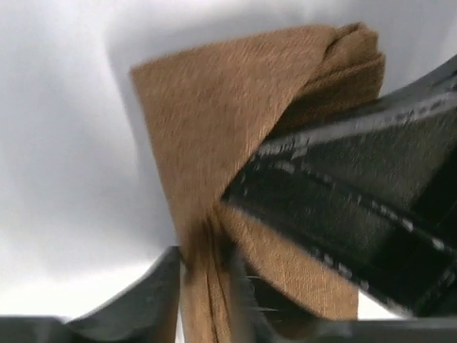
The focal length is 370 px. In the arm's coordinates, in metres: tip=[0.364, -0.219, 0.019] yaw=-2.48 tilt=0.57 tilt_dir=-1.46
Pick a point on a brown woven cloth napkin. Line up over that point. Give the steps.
Brown woven cloth napkin: pixel (214, 98)
Spot straight below the gripper: (201, 251)
Gap right in the image: about 0.002 m
Gap up in the image: about 0.060 m
Image right, in the arm's axes = (cos(yaw), sin(yaw)) = (cos(-2.48), sin(-2.48)) = (-0.789, -0.614)
Image up, in the arm's axes = (-sin(yaw), cos(yaw)) = (0.614, -0.789)
Move = gap right * image right + gap up * image up = 0.002 * (-0.789, -0.614) + 0.060 * (0.614, -0.789) = (0.035, -0.049) m
Goal = tip + move = (0.364, -0.219) + (0.035, -0.049) = (0.399, -0.268) m
Length of the move = sqrt(0.035^2 + (-0.049)^2) = 0.060 m
Lined up already (within 0.02 m)? 0.060 >= 0.02, so no
